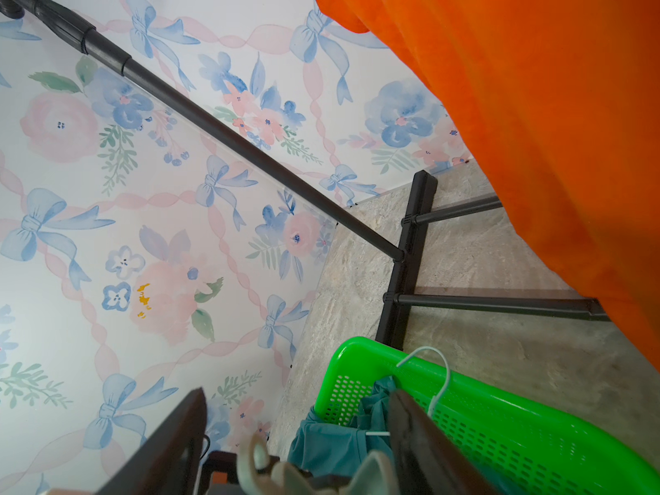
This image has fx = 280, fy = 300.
(1) How far into the scene is the spot at 152,125, counting from the camera?
Solution: I'd say 66.3 centimetres.
(2) From where this photo was taken, how far away is the spot at 423,45?
Solution: Somewhere near 21.7 centimetres.
(3) distance camera the spot at 371,127
Solution: That's 60.9 centimetres.
(4) Is the distance from the camera to the spot at 384,56 smaller than the distance from the camera to the spot at 85,233? Yes or no?
Solution: yes
(5) Ranking the spot at 451,433 and the spot at 182,173 by distance from the camera, which comes out farther?
Solution: The spot at 182,173 is more distant.
